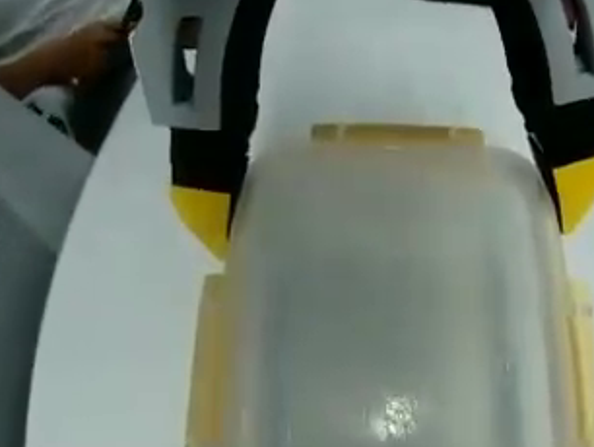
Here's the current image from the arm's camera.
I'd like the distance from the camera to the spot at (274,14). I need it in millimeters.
~355 mm.

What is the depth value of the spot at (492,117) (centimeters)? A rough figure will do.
~25 cm.

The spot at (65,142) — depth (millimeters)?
~274 mm.

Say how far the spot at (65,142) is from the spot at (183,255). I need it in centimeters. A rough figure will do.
~15 cm.

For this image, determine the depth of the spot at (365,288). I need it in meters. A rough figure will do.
~0.12 m.

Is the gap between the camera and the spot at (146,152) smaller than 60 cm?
Yes.

